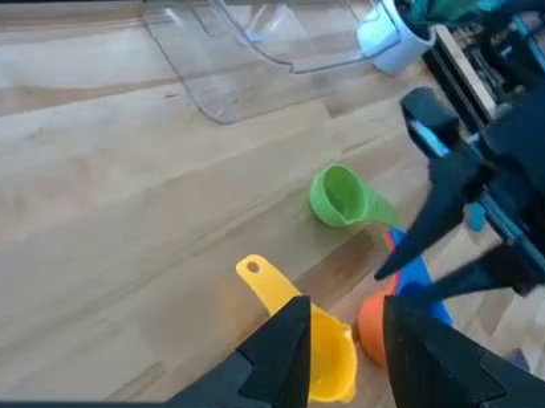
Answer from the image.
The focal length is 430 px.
Robot, is the handle at (267,282) under 12 cm from your finger tips?
[A] No
[B] Yes
Answer: [A]
how much further forward from the fingertips to the green cup at (346,204)
[A] 54.3 cm
[B] 36.6 cm
Answer: [B]
